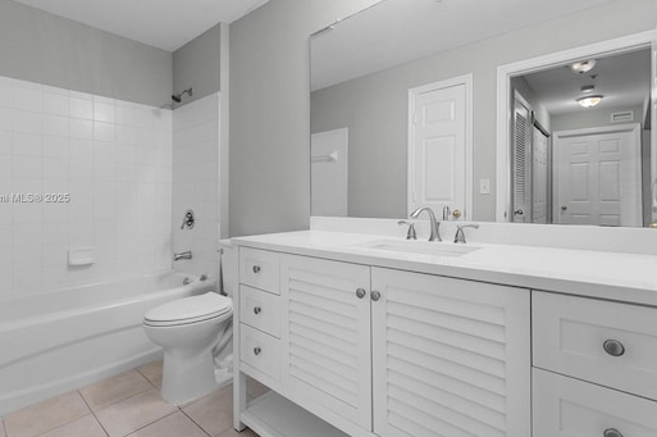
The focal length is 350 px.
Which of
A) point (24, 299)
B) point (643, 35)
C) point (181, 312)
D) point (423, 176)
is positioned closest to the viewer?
point (643, 35)

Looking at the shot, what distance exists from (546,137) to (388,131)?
2.05 feet

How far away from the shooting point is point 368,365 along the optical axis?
44.0 inches

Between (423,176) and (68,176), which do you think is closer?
(423,176)

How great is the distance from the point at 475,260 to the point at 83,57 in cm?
297

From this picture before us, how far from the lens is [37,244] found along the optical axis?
2306 millimetres

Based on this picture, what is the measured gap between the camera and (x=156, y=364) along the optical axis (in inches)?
87.4

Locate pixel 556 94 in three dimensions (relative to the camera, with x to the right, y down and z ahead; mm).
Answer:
(795, -438, 1227)

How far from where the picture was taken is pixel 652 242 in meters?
1.09

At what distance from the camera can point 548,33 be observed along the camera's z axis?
1.22 m

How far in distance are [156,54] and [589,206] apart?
10.4ft

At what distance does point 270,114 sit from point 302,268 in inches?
50.1

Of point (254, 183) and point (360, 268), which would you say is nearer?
point (360, 268)

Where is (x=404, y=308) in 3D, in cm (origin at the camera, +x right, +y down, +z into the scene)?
(21, 25, 103)

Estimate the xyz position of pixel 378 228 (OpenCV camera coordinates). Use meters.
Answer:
(0.24, 0.04, 1.69)

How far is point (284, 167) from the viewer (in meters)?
2.13

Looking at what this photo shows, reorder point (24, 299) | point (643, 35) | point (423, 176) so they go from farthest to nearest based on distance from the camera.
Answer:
point (24, 299), point (423, 176), point (643, 35)

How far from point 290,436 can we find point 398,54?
1.71 m

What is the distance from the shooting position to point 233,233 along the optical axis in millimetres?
2504

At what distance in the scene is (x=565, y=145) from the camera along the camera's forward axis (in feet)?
4.03

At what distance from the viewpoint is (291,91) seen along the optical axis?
2057 millimetres

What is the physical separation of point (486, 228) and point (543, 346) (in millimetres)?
639

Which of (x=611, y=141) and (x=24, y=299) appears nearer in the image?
(x=611, y=141)
